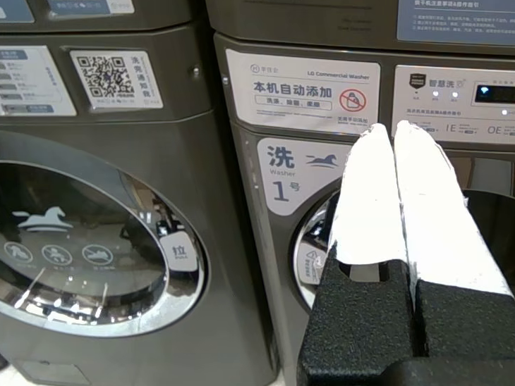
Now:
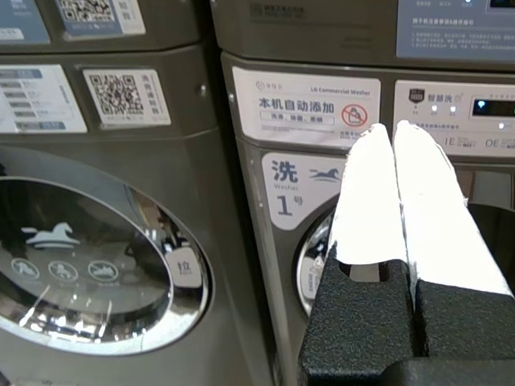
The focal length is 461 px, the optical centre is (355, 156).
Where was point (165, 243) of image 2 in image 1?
[160, 226]
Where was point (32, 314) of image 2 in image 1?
[27, 296]
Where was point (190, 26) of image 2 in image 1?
[181, 5]
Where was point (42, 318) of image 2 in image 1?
[38, 300]
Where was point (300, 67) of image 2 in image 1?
[297, 50]
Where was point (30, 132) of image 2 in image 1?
[17, 115]
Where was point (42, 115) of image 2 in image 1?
[29, 98]
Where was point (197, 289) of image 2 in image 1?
[193, 273]
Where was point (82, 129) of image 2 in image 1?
[71, 112]
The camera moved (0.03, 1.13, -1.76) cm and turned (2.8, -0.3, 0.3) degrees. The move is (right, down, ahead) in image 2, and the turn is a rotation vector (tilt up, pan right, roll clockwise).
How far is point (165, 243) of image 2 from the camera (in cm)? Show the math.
Match in image 1: (160, 226)
Lens distortion: small
Without the rotation = (160, 226) rotated by (-2.8, 0.3, -0.3) degrees = (162, 250)
Disparity in y = 250 - 243 = 7 px, too small to triangulate
Estimated depth ≈ 79.1 cm
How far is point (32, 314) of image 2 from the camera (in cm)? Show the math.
Match in image 1: (27, 296)
Lens distortion: small
Without the rotation = (27, 296) rotated by (-2.8, 0.3, -0.3) degrees = (26, 322)
Disparity in y = 322 - 314 = 8 px, too small to triangulate
Estimated depth ≈ 91.0 cm
